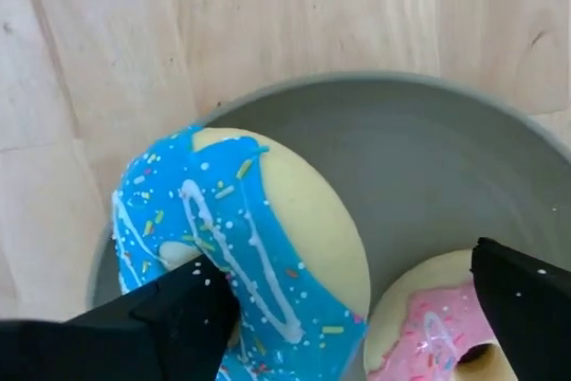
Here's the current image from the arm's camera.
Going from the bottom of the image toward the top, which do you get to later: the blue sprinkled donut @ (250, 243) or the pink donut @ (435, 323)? the blue sprinkled donut
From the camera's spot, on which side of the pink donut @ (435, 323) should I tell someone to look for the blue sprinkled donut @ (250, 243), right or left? left
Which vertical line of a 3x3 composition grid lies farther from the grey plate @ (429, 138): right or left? left
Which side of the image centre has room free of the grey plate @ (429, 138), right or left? left
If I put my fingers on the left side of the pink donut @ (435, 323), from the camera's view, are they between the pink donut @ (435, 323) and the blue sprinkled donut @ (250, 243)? yes
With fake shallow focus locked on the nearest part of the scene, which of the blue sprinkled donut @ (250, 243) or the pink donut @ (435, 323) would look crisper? the blue sprinkled donut
